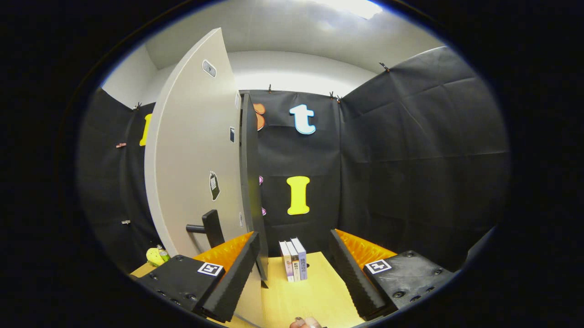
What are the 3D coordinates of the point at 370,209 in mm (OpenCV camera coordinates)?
(460, 281, 807)

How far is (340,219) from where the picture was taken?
1056 millimetres

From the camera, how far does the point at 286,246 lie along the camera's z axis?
1.979 feet

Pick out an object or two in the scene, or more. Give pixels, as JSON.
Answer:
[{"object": "tall pale shoe cabinet door", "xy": [193, 164]}, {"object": "yellow table", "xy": [315, 296]}]

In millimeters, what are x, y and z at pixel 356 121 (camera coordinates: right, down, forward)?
(419, -384, 921)

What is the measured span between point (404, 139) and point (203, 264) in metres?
0.845

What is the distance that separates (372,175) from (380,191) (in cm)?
12.0

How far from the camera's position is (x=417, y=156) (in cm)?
52.9

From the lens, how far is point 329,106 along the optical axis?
1.088 meters

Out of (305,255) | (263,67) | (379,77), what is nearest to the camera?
(305,255)

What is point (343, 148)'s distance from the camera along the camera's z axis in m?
1.058

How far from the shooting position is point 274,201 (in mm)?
958

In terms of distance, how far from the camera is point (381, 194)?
743 mm

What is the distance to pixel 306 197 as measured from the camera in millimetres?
1006

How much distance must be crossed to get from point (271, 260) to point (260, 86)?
4.641ft

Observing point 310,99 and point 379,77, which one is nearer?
point 379,77

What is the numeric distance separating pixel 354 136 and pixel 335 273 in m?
0.980

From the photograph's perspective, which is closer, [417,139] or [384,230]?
[417,139]
